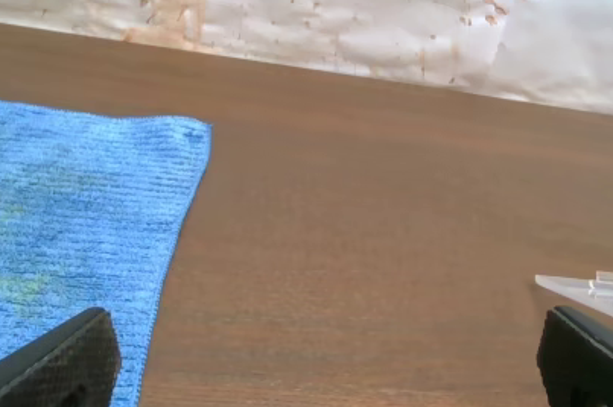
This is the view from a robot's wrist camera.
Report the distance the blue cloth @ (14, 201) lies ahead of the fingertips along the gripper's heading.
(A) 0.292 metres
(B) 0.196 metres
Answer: (B) 0.196 metres
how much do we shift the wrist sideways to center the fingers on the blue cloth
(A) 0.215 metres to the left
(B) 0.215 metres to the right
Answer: (A) 0.215 metres to the left
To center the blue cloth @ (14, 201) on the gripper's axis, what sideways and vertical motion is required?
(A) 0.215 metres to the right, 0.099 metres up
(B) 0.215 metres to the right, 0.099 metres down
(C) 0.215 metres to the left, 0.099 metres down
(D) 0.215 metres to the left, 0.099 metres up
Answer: (C) 0.215 metres to the left, 0.099 metres down
